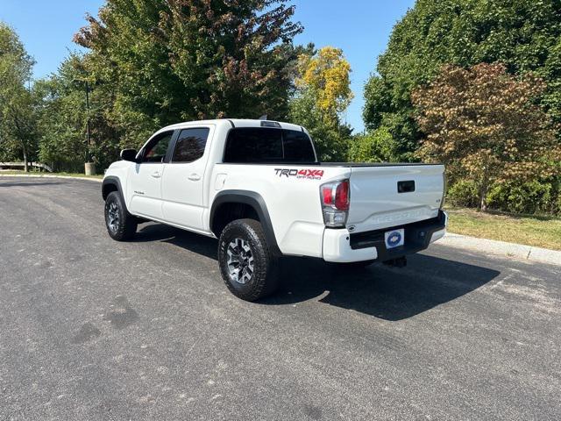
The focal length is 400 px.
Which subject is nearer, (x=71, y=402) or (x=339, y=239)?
(x=71, y=402)

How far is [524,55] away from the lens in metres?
13.6

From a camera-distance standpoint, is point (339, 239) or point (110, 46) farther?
point (110, 46)

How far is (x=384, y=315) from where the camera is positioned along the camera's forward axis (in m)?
3.83

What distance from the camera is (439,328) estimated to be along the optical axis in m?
3.57

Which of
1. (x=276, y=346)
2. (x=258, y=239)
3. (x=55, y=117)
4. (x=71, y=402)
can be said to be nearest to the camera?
(x=71, y=402)

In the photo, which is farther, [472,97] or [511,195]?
[511,195]

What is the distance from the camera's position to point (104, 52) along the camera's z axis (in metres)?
18.5

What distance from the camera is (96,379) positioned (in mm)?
2754

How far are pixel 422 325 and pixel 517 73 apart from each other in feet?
44.7

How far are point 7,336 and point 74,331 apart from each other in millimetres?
547

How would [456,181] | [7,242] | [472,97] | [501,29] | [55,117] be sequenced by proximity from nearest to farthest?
1. [7,242]
2. [472,97]
3. [456,181]
4. [501,29]
5. [55,117]

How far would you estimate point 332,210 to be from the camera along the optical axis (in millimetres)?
3393

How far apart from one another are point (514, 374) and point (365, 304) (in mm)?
1489

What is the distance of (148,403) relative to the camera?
251cm

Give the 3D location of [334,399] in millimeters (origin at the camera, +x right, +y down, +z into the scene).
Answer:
(346, 1214, 2547)

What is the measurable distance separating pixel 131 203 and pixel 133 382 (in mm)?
3943

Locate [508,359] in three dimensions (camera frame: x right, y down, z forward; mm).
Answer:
(1769, 1151, 3070)

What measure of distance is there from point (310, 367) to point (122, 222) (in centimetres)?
466

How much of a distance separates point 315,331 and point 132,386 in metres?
1.53

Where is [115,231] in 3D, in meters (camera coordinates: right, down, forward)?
(-2.82, 0.35, 6.75)

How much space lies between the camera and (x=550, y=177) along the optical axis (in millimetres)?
10867

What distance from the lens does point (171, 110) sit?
48.4 ft
